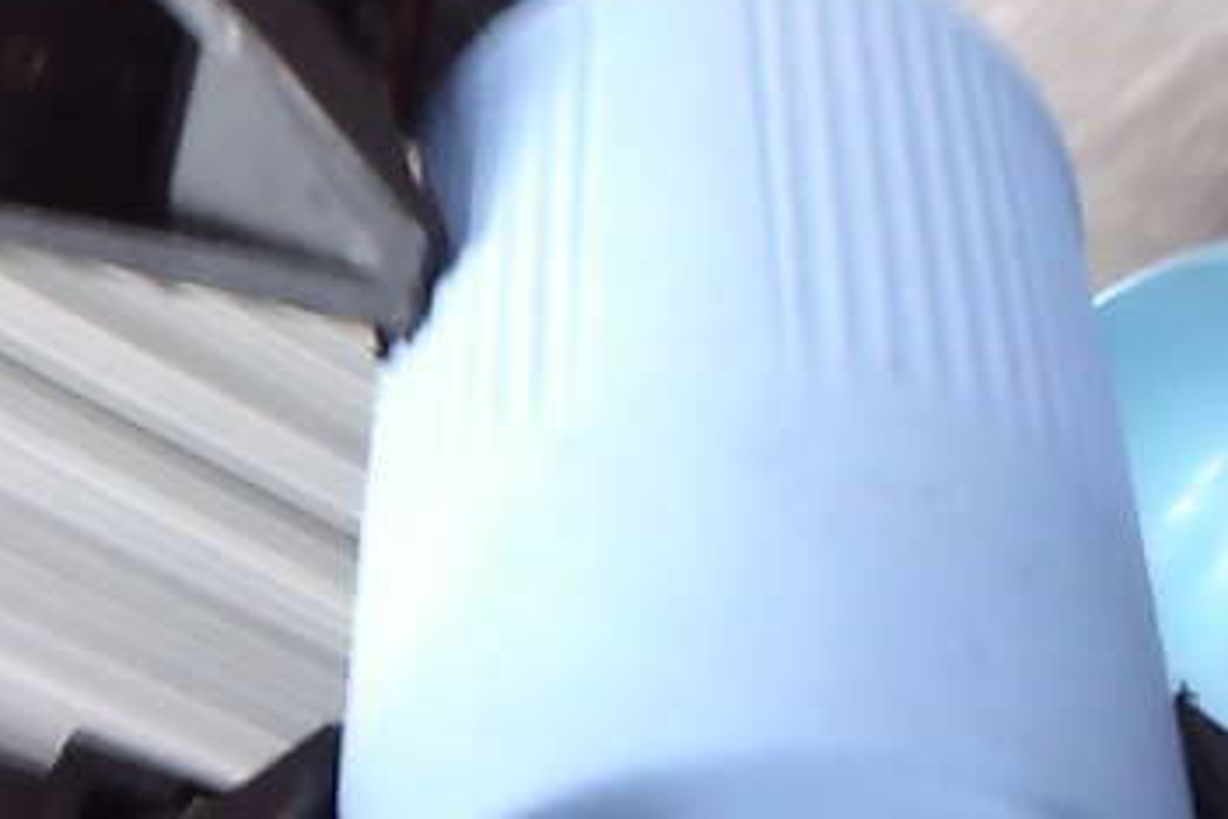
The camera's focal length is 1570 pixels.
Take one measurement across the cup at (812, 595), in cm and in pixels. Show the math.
Real size ≈ 5.5 cm
Edge pixels: (358, 595), (1152, 595)
Size in pixels = 1152 − 358 = 794 px
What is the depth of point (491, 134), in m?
0.132
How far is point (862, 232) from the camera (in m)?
0.112
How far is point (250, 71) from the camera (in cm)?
14.7
